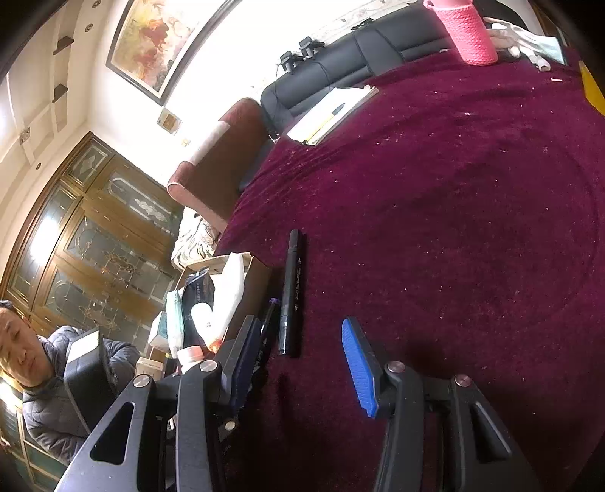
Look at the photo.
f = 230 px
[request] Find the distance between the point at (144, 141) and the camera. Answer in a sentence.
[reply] The estimated depth of the point at (144, 141) from the camera is 2.13 meters.
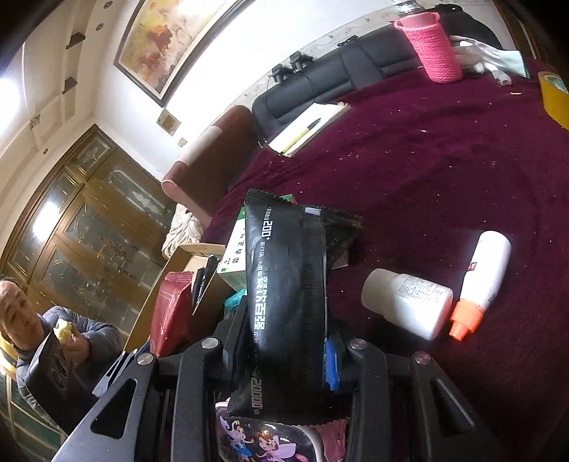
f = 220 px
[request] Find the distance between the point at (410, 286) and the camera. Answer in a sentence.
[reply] The estimated depth of the point at (410, 286) from the camera is 0.11 meters.
